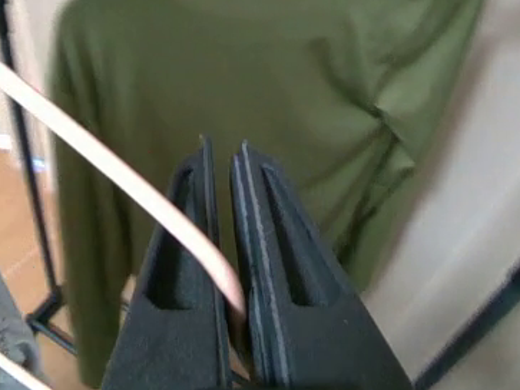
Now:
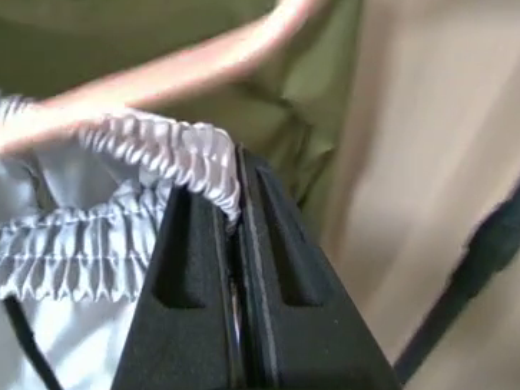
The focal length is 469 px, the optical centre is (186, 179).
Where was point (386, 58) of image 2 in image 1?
[468, 72]
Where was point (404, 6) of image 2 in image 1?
[495, 26]
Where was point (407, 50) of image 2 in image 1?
[490, 67]
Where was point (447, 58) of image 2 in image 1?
out of view
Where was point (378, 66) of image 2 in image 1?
[460, 79]
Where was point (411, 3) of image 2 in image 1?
[502, 24]
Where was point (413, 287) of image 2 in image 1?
[455, 295]
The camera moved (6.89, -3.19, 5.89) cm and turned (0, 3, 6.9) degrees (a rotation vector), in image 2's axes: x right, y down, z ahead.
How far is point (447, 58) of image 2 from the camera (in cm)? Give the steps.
Match in image 1: out of view, so can't triangulate
Depth by eye ≈ 46.8 cm
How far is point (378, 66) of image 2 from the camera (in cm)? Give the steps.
Match in image 1: (460, 79)
Lens distortion: small
Without the rotation = (460, 79) rotated by (0, -3, -6.9) degrees = (415, 52)
Disparity in x = 415 - 378 = 37 px
Pixels from centre = 415 - 186 = 229 px
Depth = (focal length · move right - pixels from centre · move ahead) / disparity = (469 · 6.89 - 229 · 5.89) / 37 = (3231.41 - 1348.81) / 37 = 1882.6 / 37 = 50.9 cm
